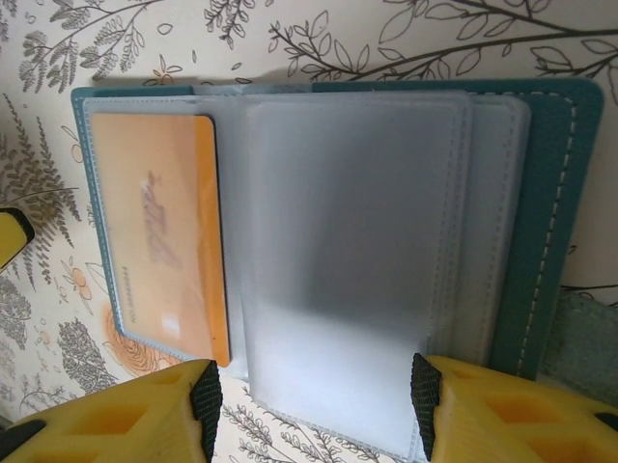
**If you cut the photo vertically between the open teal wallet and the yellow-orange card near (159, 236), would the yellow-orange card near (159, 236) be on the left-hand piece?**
Yes.

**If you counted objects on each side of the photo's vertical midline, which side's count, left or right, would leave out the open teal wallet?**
Left.

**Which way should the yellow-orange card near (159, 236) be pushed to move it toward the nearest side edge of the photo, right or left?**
Left.

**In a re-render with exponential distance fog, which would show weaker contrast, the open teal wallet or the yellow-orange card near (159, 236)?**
The yellow-orange card.

